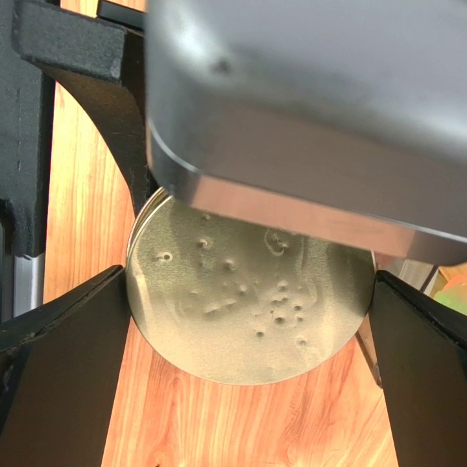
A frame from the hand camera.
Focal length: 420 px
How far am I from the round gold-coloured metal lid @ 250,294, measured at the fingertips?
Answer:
1.1 centimetres
